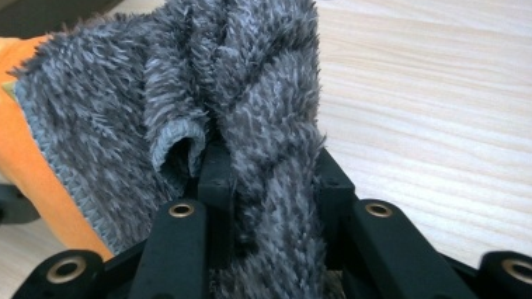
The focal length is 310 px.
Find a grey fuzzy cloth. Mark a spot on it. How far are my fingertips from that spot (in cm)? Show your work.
Where the fingertips would meet: pixel (260, 159), depth ≈ 11.2 cm
Grey fuzzy cloth: pixel (135, 80), depth ≈ 9.3 cm
Forward = object depth − fingertip depth = 9.3 − 11.2 = -1.9 cm
Right of the fingertips ≈ -4.0 cm
Down from the fingertips ≈ -2.5 cm
Total distance = √(forward² + right² + down²) = √((-1.9)² + (-4.0)² + (-2.5)²) = 5.1 cm
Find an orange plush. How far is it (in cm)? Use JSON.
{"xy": [21, 156], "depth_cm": 11.6}
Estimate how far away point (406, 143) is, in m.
0.200
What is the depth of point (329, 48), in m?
0.255
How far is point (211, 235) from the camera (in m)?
0.073
